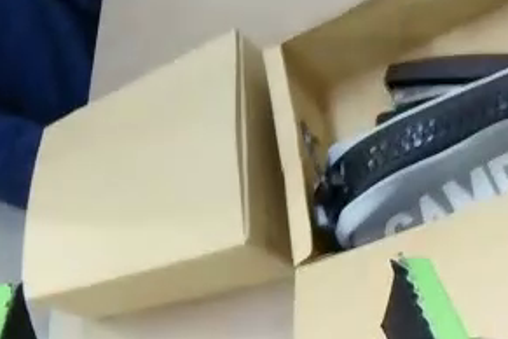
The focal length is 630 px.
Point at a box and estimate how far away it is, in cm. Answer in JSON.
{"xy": [157, 187], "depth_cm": 48.0}
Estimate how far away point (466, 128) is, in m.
0.325
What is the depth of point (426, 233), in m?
0.331
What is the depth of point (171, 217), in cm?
45.9
